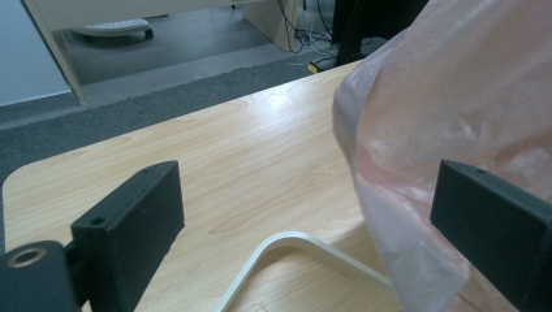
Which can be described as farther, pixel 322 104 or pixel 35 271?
pixel 322 104

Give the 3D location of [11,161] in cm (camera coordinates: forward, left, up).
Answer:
(104.1, 98.8, -2.2)

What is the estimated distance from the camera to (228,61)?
1638 mm

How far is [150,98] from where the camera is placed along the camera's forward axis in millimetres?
1356

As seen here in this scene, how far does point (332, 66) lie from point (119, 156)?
5.004 ft

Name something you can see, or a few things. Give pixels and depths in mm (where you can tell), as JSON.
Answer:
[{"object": "pink plastic bag", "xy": [456, 117]}, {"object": "white handle", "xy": [289, 235], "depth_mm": 249}]

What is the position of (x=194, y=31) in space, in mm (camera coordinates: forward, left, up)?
(1861, 545, 823)

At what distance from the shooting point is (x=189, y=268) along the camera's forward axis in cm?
25.6

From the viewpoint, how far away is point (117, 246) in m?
0.06

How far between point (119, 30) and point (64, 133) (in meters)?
0.77

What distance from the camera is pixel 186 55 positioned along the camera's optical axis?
165.2 cm

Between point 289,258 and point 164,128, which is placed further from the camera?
point 164,128

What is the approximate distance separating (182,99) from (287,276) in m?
1.26

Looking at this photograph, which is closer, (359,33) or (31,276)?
(31,276)

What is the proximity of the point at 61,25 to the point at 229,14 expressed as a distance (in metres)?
1.23

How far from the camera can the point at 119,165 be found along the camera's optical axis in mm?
328

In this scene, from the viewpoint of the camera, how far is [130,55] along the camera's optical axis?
160.4 centimetres

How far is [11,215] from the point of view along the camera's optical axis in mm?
276
